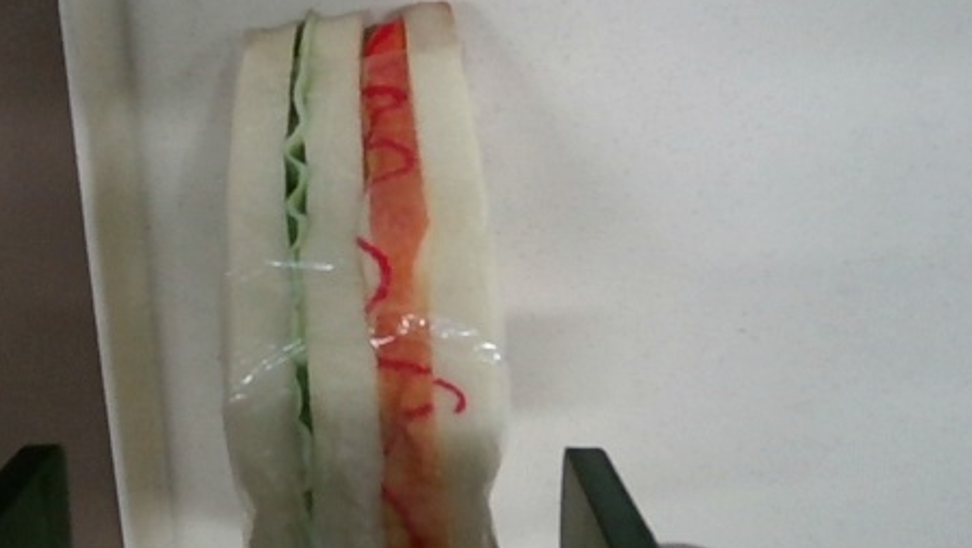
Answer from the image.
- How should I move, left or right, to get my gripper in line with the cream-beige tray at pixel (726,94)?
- Right
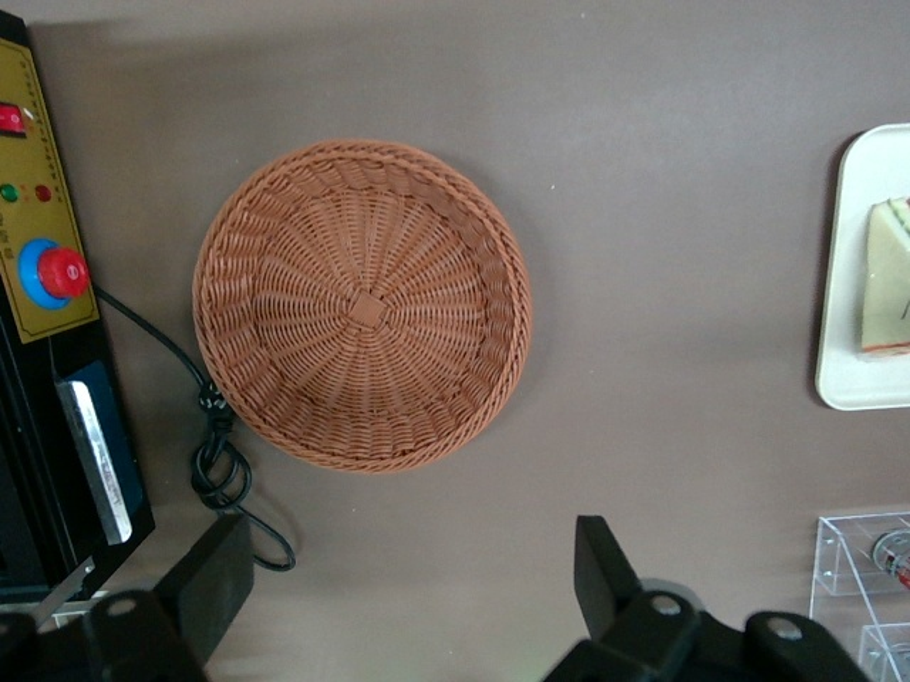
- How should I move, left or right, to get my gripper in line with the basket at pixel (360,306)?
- Left
